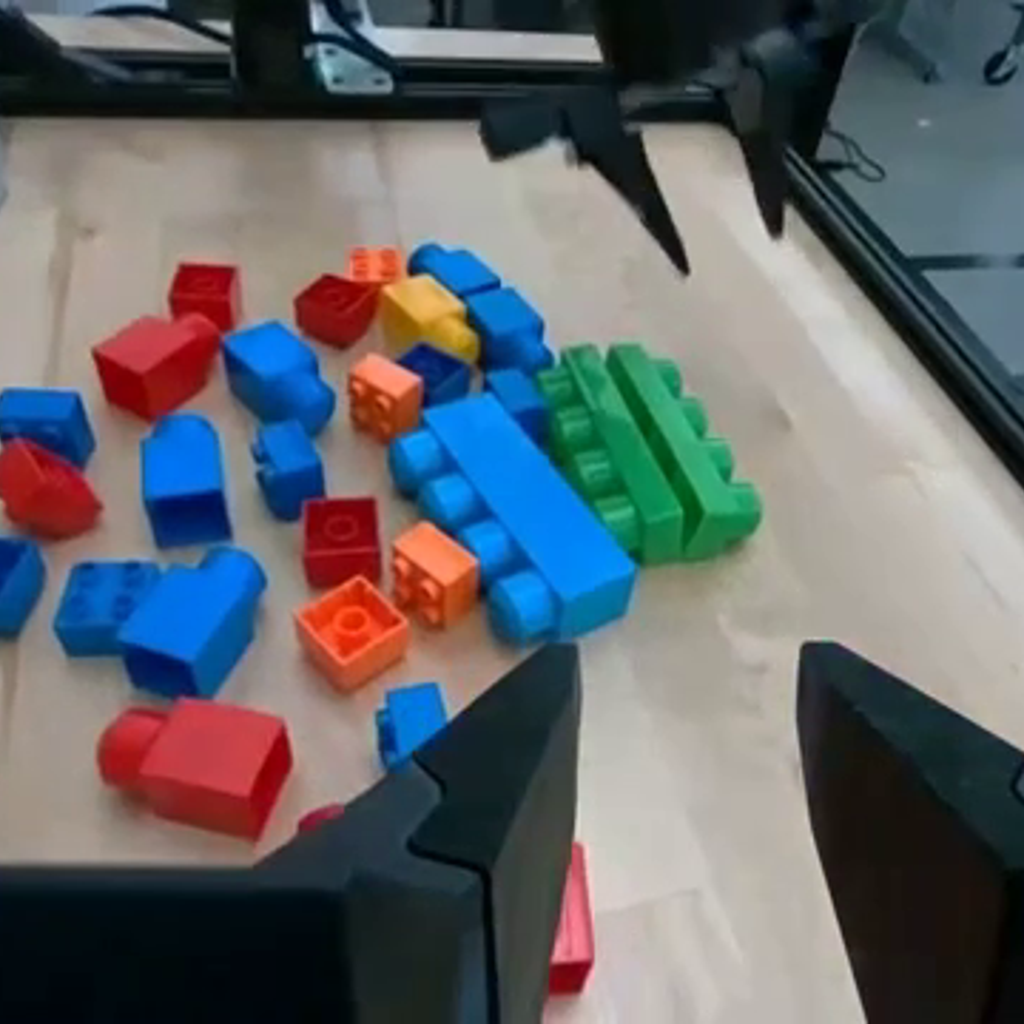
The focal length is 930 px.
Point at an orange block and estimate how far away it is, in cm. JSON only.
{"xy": [351, 624], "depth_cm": 36.8}
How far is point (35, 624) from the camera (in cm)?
36.2
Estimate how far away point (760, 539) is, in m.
0.452
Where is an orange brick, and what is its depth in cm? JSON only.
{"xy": [382, 385], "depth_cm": 44.1}
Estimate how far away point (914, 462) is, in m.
0.508
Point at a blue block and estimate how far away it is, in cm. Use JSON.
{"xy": [490, 487], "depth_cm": 40.7}
